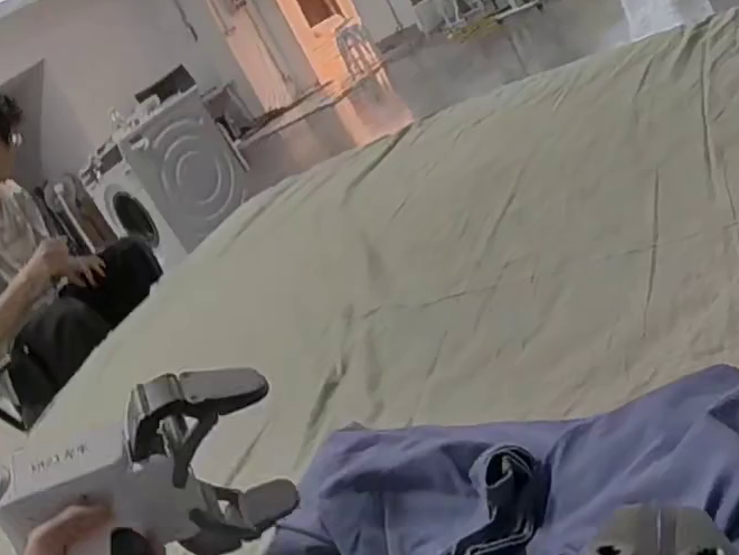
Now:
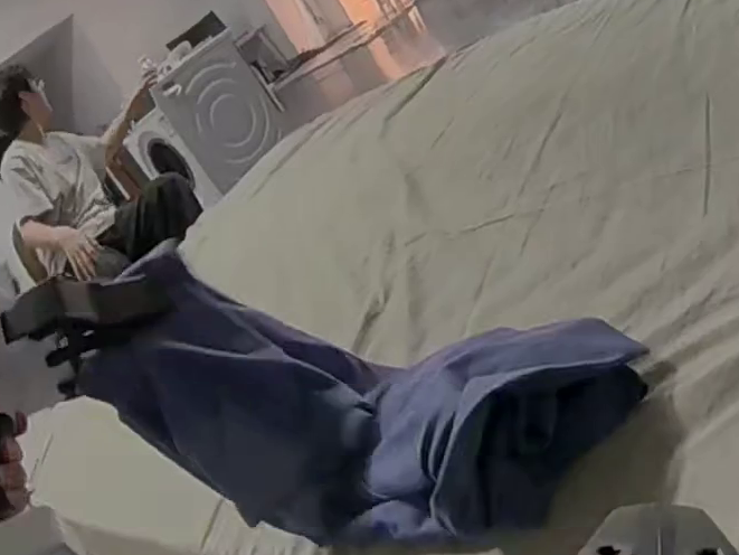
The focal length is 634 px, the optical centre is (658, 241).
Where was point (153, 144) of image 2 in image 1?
[119, 198]
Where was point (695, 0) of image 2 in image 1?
[651, 77]
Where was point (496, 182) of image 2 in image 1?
[453, 258]
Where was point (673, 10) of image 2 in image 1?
[629, 87]
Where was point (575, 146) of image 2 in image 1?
[529, 223]
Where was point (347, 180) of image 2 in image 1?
[309, 248]
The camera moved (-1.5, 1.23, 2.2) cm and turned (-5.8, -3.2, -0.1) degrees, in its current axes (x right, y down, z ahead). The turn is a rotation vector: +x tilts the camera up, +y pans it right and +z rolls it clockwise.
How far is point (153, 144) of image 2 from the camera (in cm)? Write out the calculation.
Match in image 1: (119, 198)
Lens distortion: too large to triangulate
Depth ≈ 239.4 cm
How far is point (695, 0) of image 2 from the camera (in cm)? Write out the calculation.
Match in image 1: (651, 77)
Lens distortion: too large to triangulate
Depth ≈ 91.8 cm
